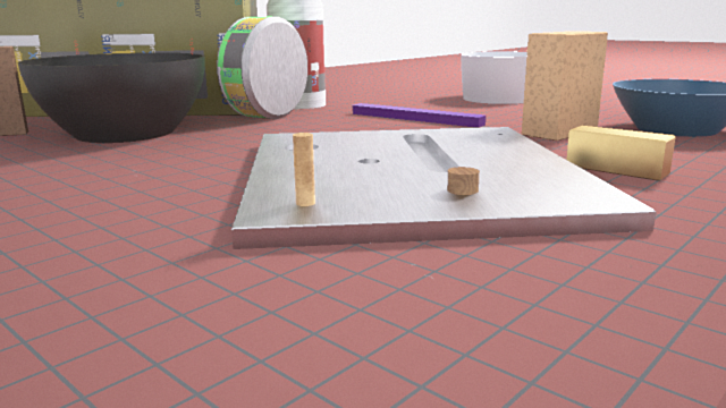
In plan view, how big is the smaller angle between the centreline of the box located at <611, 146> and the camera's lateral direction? Roughly 41°
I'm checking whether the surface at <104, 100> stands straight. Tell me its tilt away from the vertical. Roughly 23°
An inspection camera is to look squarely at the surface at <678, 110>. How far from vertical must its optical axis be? Roughly 58°
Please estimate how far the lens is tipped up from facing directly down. Roughly 72°
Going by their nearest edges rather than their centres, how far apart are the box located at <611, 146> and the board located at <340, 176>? Roughly 0.8 centimetres
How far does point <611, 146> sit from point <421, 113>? Roughly 19.5 centimetres
